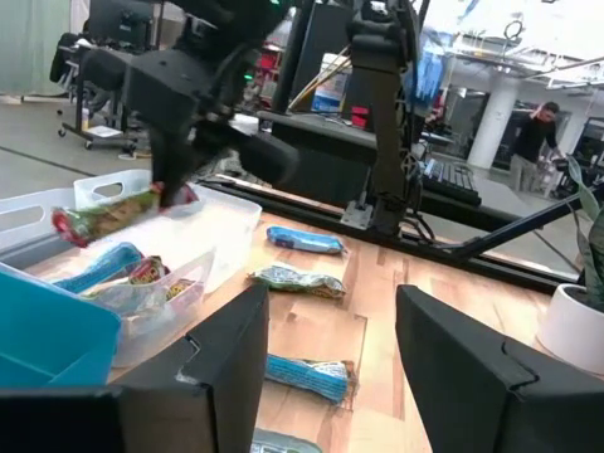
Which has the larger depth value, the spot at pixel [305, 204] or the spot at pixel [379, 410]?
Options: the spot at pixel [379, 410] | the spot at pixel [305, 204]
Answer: the spot at pixel [305, 204]
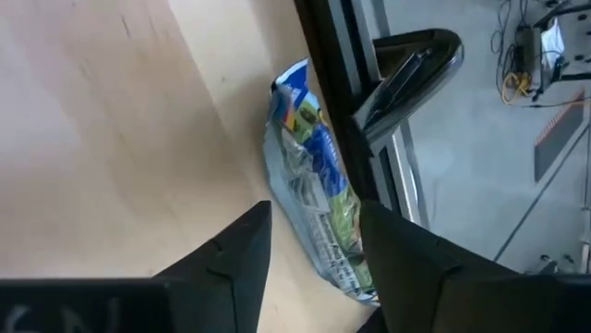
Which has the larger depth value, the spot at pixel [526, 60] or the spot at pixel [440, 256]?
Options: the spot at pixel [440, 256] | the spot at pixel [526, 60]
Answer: the spot at pixel [526, 60]
